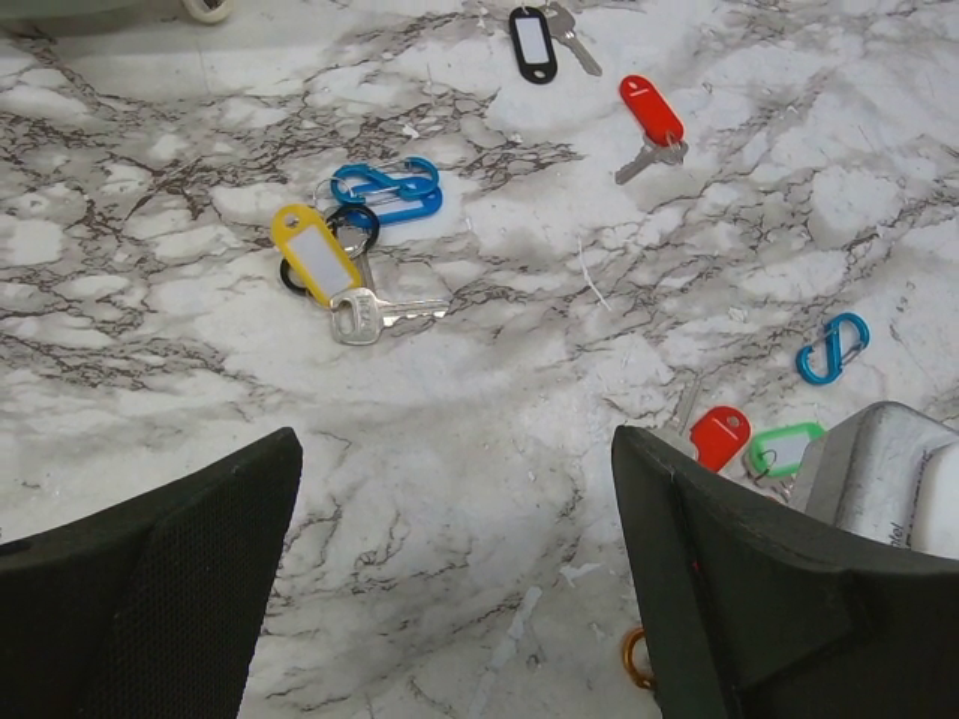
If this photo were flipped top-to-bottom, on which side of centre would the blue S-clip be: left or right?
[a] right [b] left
a
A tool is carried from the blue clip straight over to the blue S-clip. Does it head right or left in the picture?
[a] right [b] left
a
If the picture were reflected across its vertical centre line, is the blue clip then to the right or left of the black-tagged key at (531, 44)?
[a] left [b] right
b
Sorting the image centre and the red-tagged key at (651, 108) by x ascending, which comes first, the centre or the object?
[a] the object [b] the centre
b
